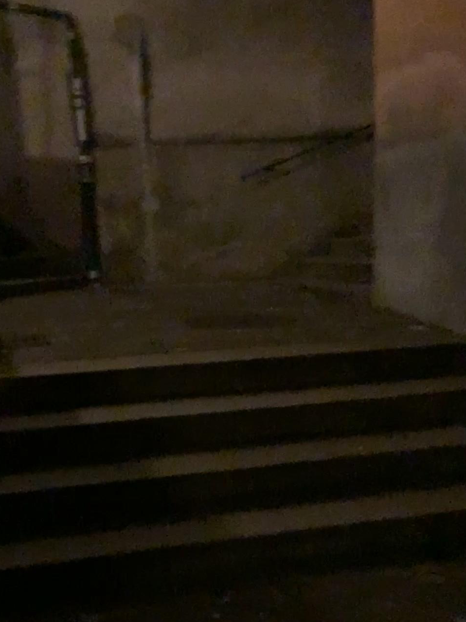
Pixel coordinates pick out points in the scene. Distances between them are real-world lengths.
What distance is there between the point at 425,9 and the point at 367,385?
6.90 feet

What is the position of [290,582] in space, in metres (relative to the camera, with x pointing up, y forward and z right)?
(-0.92, 2.60, 0.20)

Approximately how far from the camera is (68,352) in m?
3.97

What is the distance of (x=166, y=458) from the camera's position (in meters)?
3.11

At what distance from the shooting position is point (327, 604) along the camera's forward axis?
2454 millimetres

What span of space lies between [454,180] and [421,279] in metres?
0.62

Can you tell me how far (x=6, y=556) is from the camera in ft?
8.53

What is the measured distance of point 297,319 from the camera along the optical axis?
461cm

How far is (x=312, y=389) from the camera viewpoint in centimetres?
354

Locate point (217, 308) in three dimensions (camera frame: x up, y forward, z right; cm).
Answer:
(1, 496, -10)

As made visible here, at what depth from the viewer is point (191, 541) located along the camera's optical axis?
2735mm

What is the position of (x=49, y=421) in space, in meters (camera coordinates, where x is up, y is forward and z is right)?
(-0.46, 3.24, -0.76)

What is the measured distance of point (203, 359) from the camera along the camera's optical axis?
3.67m

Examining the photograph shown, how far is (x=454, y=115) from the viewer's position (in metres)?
3.98
